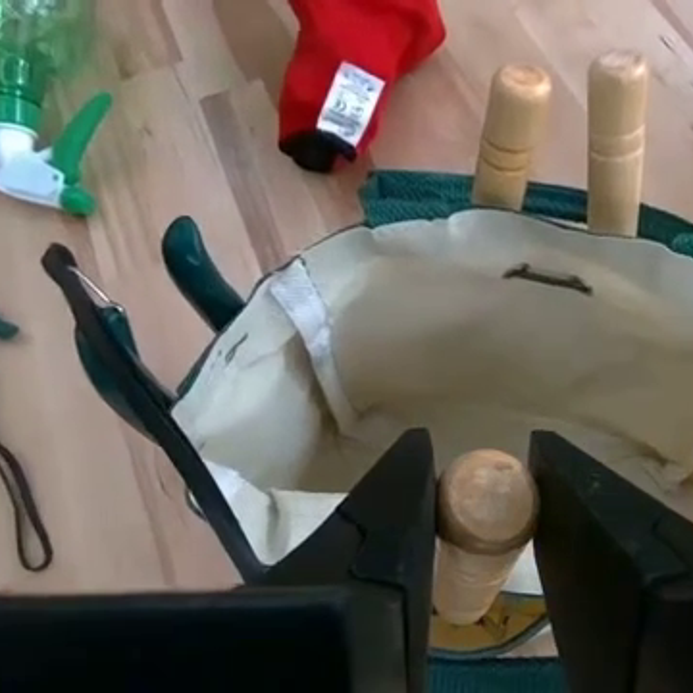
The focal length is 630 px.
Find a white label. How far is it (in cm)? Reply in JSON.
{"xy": [355, 89], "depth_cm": 34.0}
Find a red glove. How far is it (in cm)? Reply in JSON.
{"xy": [368, 39], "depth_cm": 35.5}
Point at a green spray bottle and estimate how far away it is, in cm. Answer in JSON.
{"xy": [25, 37], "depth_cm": 38.2}
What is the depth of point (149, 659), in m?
0.035
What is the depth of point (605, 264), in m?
0.198
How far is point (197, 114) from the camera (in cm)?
41.1
